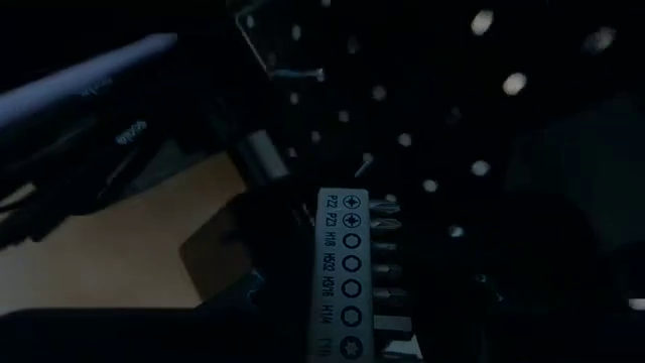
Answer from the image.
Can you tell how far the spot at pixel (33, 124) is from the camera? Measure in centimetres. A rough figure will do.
Approximately 13 centimetres.
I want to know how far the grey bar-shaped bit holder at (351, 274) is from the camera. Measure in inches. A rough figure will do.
Approximately 4 inches.
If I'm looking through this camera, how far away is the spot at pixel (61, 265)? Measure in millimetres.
Approximately 201 millimetres.
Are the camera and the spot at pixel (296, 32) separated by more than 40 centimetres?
No.
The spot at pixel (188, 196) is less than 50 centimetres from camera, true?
Yes.
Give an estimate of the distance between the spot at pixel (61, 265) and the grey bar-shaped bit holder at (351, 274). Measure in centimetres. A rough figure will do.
Approximately 20 centimetres.
